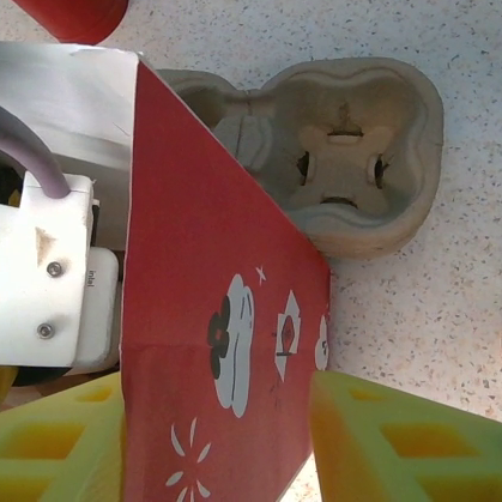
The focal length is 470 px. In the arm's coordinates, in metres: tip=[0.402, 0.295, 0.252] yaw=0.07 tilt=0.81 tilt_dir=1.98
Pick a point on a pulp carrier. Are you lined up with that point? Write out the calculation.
Pulp carrier: at (351, 156)
Spot straight below the gripper: (346, 370)
Offset right in the image ≈ 0.018 m
Offset up in the image ≈ 0.128 m
Image right, in the arm's axes = (cos(yaw), sin(yaw)) = (cos(0.07), sin(0.07)) = (0.998, 0.070)
Image up, in the arm's axes = (-sin(yaw), cos(yaw)) = (-0.070, 0.998)
Move = offset right × image right + offset up × image up = 0.018 × (0.998, 0.070) + 0.128 × (-0.070, 0.998) = (0.009, 0.129) m
Goal = tip + move = (0.402, 0.295) + (0.009, 0.129) = (0.411, 0.424) m
Distance to move = √(0.009² + 0.129²) = 0.129 m
Lined up (within 0.02 m)? 0.129 ≥ 0.02, so no
